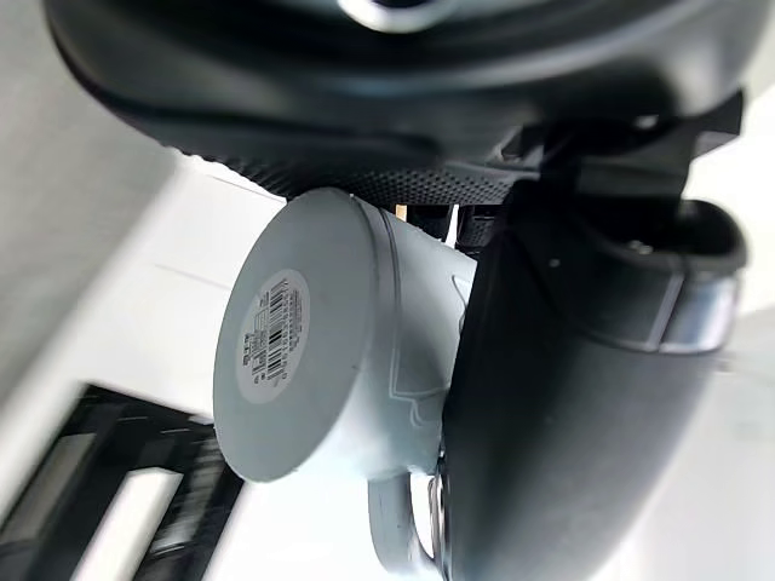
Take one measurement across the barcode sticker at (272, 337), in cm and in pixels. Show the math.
Physical size ≈ 3.2 cm
Endpoints: (254, 402), (292, 270)
Size in the image = √((292 − 254)² + (402 − 270)²) = 137 px
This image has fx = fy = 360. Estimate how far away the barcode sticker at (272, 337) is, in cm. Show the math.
Distance = focal length × physical size / size in the image = 360 × 3.2 / 137 = 8.4 cm
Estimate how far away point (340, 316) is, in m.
0.069
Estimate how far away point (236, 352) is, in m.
0.096
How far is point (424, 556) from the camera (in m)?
0.078
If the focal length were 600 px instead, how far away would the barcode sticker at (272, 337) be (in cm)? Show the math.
Distance = focal length × physical size / size in the image = 600 × 3.2 / 137 = 14.0 cm
